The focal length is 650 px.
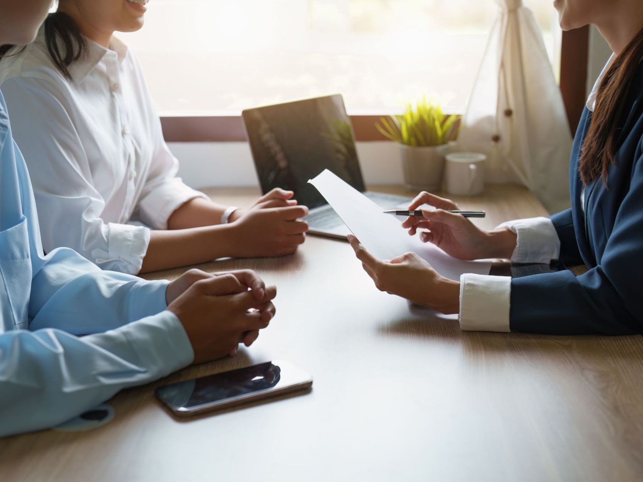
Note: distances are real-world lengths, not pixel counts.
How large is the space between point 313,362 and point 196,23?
5.17ft

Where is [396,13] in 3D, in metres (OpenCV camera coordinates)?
(0.24, -0.72, 2.04)

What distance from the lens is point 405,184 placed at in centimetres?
185

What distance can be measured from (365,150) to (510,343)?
1178mm

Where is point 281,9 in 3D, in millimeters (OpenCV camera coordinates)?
(-129, -741, 2077)

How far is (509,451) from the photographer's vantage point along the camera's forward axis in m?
0.65

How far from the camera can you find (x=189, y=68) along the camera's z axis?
2130mm

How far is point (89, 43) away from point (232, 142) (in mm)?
701

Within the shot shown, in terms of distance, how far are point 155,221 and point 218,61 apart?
77cm

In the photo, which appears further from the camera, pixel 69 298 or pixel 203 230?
pixel 203 230

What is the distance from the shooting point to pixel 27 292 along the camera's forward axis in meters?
0.92

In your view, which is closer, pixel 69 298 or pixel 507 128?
pixel 69 298

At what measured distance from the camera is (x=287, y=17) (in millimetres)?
2085

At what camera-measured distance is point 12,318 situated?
0.89 meters

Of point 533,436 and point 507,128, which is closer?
point 533,436

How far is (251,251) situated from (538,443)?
0.75 metres

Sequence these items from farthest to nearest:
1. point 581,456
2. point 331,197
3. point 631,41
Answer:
point 331,197, point 631,41, point 581,456

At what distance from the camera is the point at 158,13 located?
2111 millimetres

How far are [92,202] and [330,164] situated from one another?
0.67m

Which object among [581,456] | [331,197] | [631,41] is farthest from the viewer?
[331,197]

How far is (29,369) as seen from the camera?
71 cm

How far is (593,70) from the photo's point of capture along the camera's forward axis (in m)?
1.89

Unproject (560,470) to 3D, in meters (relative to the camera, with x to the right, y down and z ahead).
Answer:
(0.23, 0.22, 0.62)
